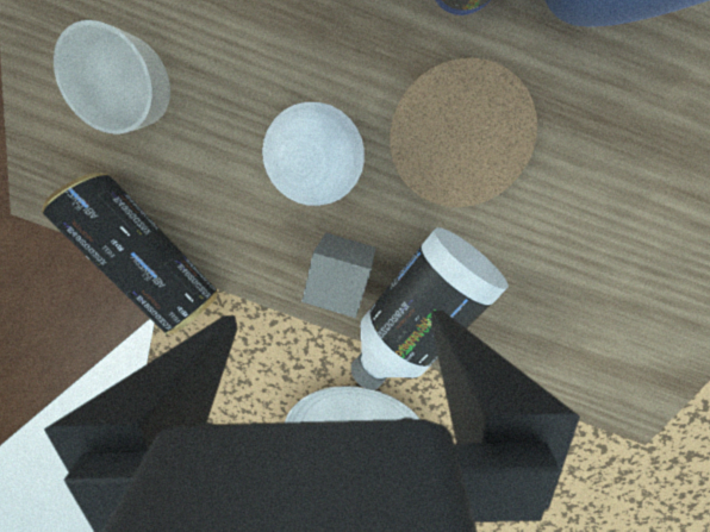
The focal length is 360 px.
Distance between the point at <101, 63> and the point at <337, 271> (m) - 0.229 metres
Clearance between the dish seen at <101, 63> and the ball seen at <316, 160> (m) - 0.087 metres
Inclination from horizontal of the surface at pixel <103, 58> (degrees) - 0 degrees
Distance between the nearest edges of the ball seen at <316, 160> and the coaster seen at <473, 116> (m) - 0.024 metres
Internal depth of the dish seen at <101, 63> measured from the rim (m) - 0.020 metres
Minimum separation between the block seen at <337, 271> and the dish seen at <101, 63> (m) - 0.150 metres
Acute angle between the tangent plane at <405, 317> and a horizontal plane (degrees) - 32 degrees
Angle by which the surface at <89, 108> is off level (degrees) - 82 degrees
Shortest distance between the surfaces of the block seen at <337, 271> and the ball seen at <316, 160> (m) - 0.034 metres
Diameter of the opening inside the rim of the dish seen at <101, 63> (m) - 0.066 metres
